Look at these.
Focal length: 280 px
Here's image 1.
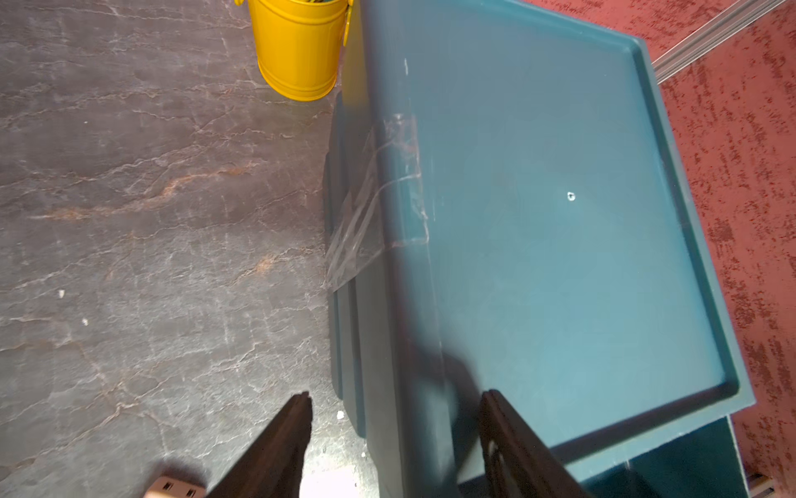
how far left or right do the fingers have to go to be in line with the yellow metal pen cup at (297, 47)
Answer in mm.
94 left
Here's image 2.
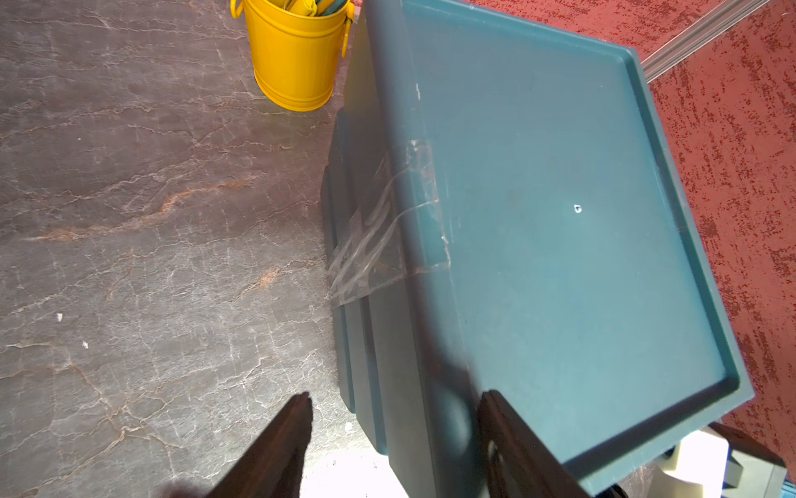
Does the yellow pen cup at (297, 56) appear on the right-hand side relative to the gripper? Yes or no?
no
